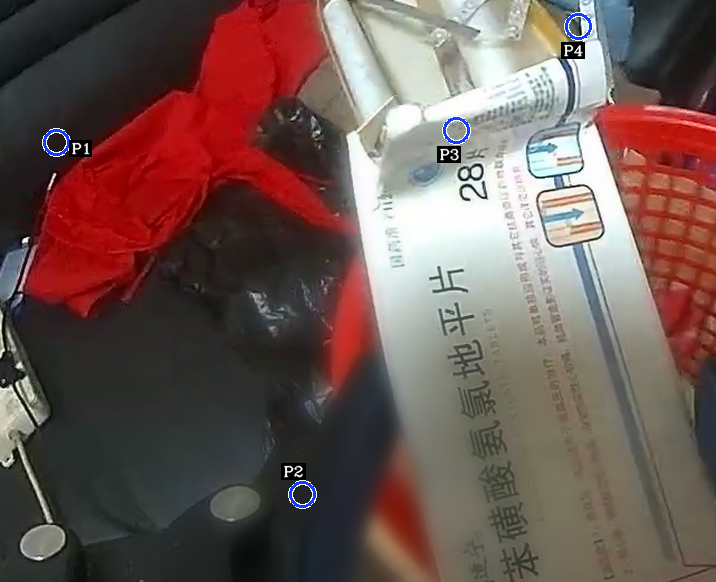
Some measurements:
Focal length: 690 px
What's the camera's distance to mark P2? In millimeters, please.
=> 87mm
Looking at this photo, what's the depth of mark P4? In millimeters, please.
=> 757mm
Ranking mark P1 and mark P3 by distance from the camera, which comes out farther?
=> Mark P1
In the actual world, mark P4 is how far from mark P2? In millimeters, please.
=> 801mm
